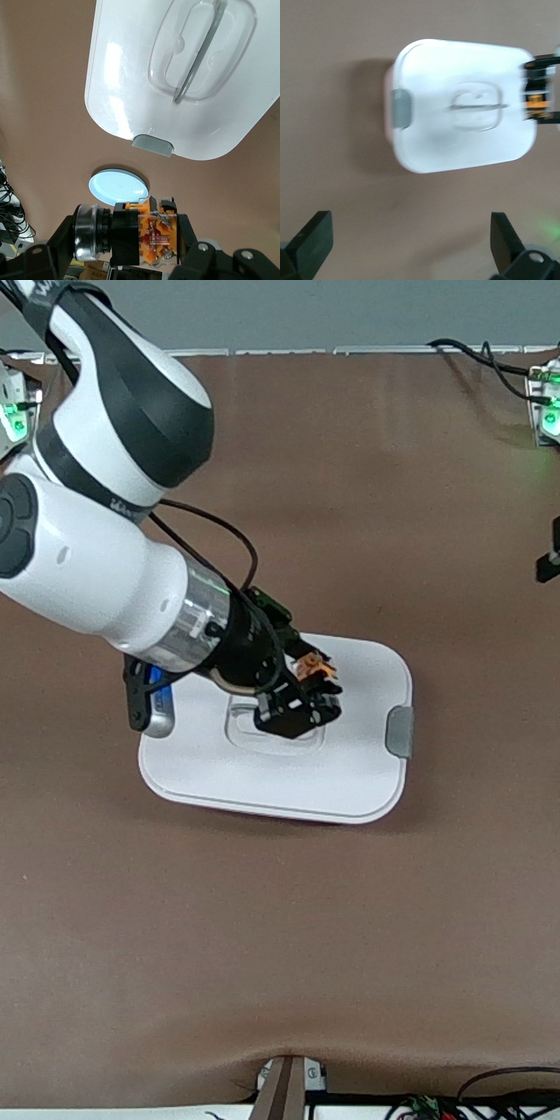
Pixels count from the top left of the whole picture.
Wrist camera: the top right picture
In the gripper frame, the switch at (x=536, y=99)'s up/down displacement from the approach line is 8 cm up.
The box at (x=440, y=135) is located 33 cm from the end effector's fingertips.
Only counting the approach direction, the switch at (x=536, y=99) is forward of the fingertip plane by 17 cm.
To grasp the switch at (x=536, y=99), the jaws have to slide right.
